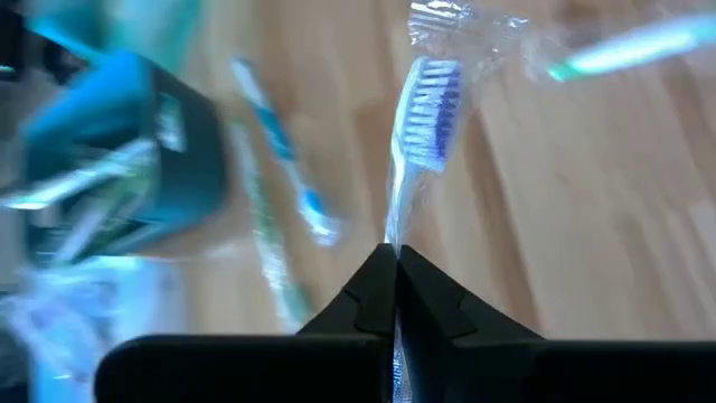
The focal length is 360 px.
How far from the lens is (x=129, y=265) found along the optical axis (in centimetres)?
29.4

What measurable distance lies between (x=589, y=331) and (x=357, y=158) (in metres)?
0.175

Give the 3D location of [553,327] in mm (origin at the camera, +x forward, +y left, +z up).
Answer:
(195, -105, -67)

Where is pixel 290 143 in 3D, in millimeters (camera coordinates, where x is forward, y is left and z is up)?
(294, 57, 49)

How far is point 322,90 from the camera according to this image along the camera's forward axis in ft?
0.937

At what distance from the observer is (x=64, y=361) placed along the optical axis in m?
0.314

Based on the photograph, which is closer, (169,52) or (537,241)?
(537,241)

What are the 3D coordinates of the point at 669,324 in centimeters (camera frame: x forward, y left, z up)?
(17.3, -14.9, -5.8)

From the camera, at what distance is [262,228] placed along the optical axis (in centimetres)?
29.4

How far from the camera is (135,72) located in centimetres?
30.3

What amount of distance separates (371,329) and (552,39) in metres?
0.220

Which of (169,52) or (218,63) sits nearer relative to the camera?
(218,63)

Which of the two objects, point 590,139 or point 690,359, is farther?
point 590,139

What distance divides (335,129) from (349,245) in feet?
0.292

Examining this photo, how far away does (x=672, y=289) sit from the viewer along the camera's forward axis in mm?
173

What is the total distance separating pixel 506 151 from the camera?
0.217 m

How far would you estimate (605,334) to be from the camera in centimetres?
18.4

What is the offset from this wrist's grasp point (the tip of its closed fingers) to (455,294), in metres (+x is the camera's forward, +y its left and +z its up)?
(-0.036, -0.009, 0.001)

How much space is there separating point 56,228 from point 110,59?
17.6cm

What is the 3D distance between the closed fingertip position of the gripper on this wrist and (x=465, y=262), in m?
0.125

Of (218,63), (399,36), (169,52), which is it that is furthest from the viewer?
(169,52)

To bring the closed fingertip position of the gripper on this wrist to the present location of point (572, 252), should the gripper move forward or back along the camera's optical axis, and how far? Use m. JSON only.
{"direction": "forward", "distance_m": 0.085}

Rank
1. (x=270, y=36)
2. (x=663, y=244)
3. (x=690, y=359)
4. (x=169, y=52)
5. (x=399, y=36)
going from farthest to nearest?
1. (x=169, y=52)
2. (x=270, y=36)
3. (x=399, y=36)
4. (x=663, y=244)
5. (x=690, y=359)

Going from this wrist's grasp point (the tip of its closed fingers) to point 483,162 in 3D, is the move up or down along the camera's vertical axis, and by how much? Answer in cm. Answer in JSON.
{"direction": "up", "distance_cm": 4.5}

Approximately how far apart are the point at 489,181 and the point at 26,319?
400mm

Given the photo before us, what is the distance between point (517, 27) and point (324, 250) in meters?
0.194

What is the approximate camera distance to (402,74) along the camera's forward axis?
254 mm
